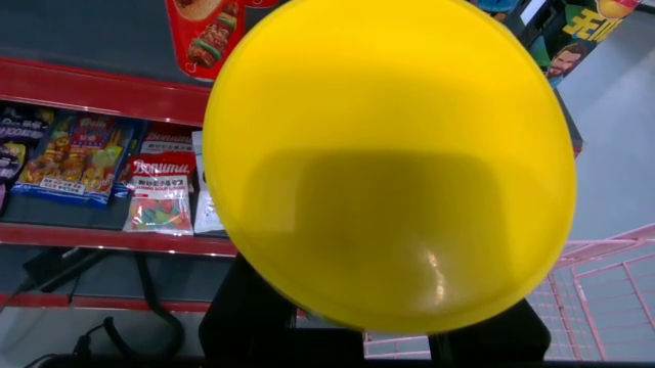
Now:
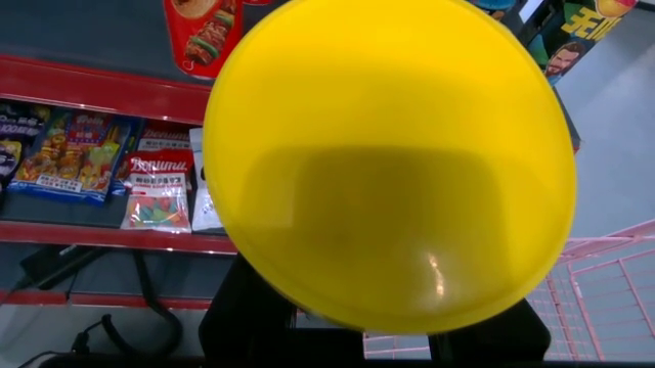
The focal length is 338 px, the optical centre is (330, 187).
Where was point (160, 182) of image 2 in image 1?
[162, 184]
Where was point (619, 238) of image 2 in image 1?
[623, 241]
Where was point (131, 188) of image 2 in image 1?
[134, 190]
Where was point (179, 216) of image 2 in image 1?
[181, 218]
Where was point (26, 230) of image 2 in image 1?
[29, 232]
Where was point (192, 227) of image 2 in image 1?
[194, 229]
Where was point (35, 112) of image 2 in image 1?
[39, 116]
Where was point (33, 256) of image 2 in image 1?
[36, 258]
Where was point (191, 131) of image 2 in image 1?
[194, 134]
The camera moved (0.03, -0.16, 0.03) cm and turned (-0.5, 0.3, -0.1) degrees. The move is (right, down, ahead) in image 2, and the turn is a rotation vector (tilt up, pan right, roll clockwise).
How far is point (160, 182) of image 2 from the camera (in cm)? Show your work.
In image 1: (162, 184)
Lens distortion: small
Without the rotation = (162, 184) rotated by (0.5, -0.3, 0.1) degrees = (160, 181)
Parallax in y = 181 - 182 = -1 px, too small to triangulate
Depth by eye ≈ 67.0 cm
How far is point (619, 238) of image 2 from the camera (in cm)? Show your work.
In image 1: (623, 241)
Lens distortion: small
Without the rotation = (623, 241) rotated by (0.5, -0.3, 0.1) degrees = (619, 238)
Parallax in x = 619 - 619 = 0 px, too small to triangulate
Depth by eye ≈ 63.1 cm
